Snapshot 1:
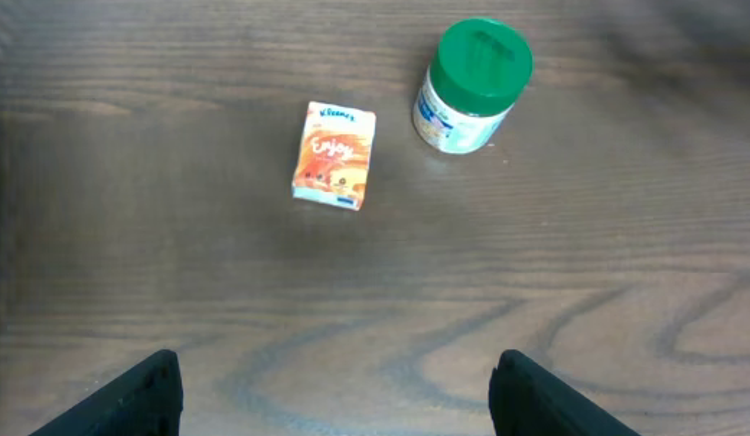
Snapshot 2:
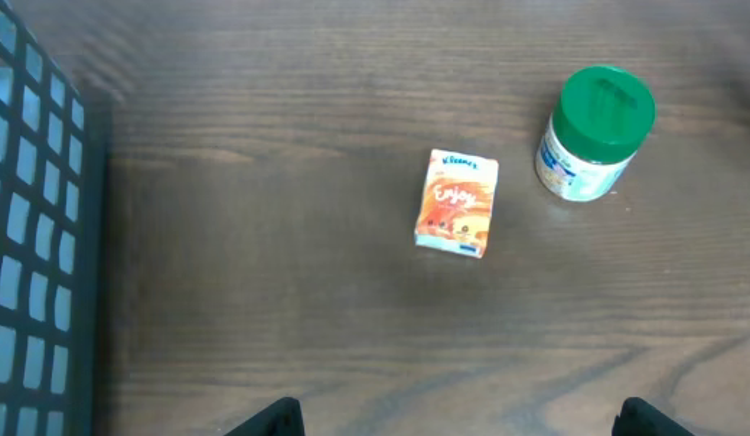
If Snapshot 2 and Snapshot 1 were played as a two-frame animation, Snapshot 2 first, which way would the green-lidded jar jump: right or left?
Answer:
Left.
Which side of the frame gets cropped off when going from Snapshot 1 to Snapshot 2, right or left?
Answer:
Right.
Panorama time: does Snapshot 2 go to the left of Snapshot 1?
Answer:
Yes.
